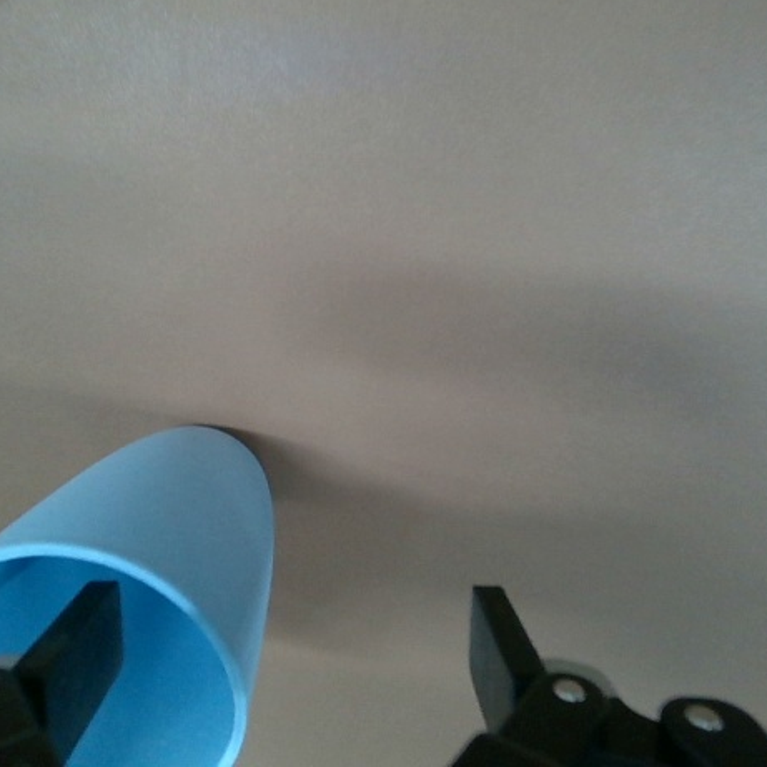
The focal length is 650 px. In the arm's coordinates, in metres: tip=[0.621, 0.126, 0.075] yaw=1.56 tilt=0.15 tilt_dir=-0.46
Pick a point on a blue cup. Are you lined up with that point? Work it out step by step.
Blue cup: at (167, 518)
Where the gripper would land: (325, 480)
Offset right in the image ≈ -0.031 m
Offset up in the image ≈ 0.026 m, after correcting for the viewing angle (in raw pixels, the point is below the landing spot)
Image right, in the arm's axes = (cos(yaw), sin(yaw)) = (cos(1.56), sin(1.56)) = (0.011, 1.000)
Image up, in the arm's axes = (-sin(yaw), cos(yaw)) = (-1.000, 0.011)
Move = offset right · image right + offset up · image up = -0.031 · (0.011, 1.000) + 0.026 · (-1.000, 0.011) = (-0.026, -0.031) m
Goal = tip + move = (0.621, 0.126) + (-0.026, -0.031) = (0.595, 0.095) m
Length of the move = √((-0.026)² + (-0.031)²) = 0.040 m
Lined up (within 0.02 m)? 0.040 ≥ 0.02, so no
